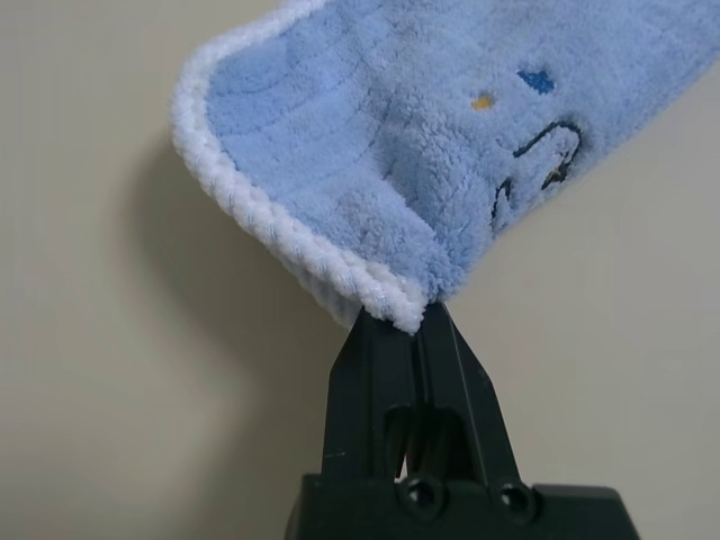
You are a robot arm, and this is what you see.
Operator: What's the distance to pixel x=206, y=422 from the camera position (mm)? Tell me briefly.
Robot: Looking through the camera, pixel x=206, y=422 is about 129 mm away.
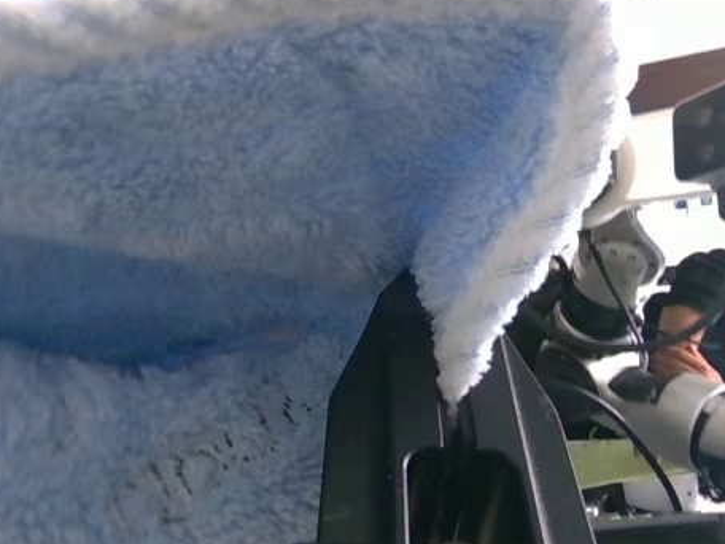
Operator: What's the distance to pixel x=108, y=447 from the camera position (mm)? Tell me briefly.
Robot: Looking through the camera, pixel x=108, y=447 is about 117 mm away.
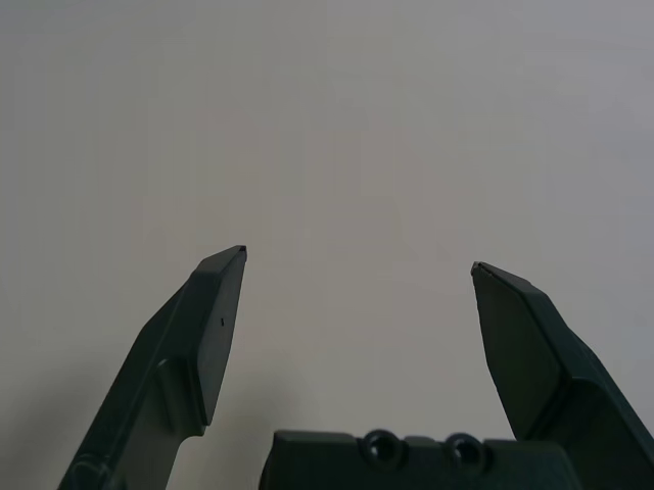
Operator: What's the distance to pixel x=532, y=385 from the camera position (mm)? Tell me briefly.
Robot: Looking through the camera, pixel x=532, y=385 is about 88 mm away.
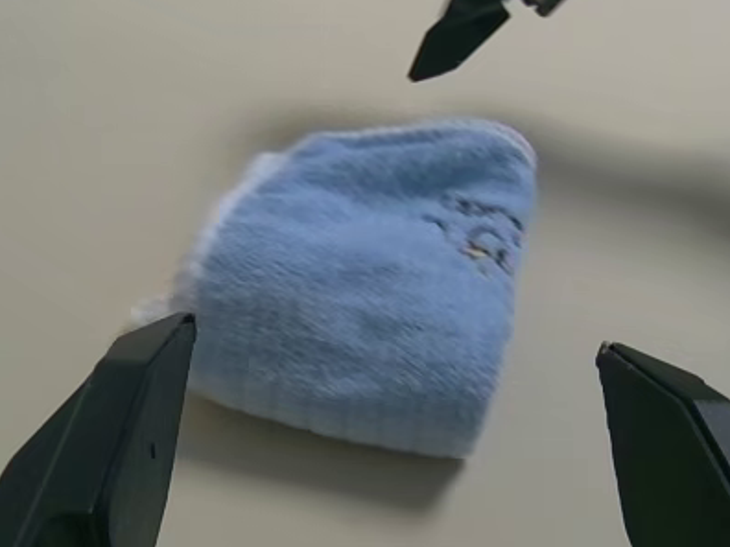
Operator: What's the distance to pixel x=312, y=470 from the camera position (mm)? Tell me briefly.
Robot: Looking through the camera, pixel x=312, y=470 is about 260 mm away.
